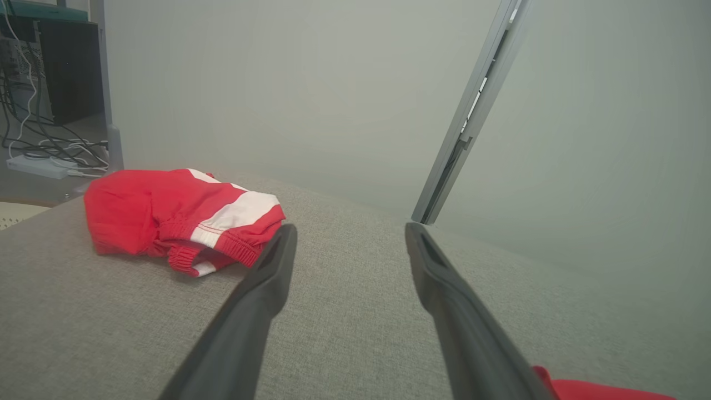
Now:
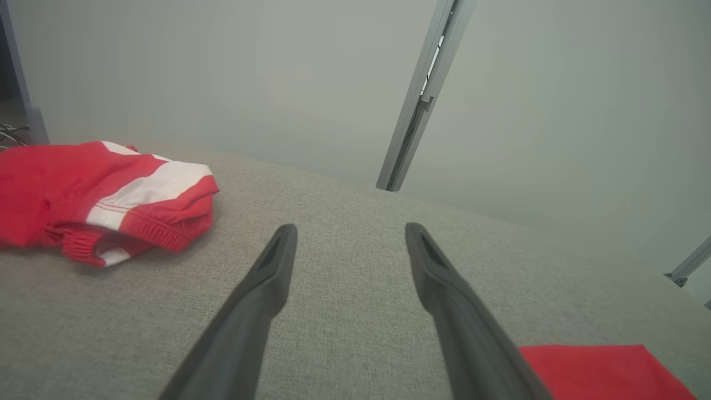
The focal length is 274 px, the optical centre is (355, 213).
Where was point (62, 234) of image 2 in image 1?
[168, 247]
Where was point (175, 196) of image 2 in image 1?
[253, 222]
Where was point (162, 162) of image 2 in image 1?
[241, 191]
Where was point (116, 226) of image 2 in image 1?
[213, 245]
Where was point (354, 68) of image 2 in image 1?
[398, 108]
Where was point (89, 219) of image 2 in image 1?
[192, 237]
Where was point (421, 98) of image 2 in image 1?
[460, 137]
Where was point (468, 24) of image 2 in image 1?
[509, 72]
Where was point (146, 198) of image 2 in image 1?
[233, 222]
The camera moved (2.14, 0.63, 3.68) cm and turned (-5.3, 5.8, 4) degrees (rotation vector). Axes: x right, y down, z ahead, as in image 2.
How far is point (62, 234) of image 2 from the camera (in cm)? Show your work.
In image 1: (168, 247)
Lens distortion: too large to triangulate
Depth ≈ 18.0 cm
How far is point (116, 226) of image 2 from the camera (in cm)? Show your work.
In image 1: (213, 245)
Lens distortion: too large to triangulate
Depth ≈ 18.0 cm
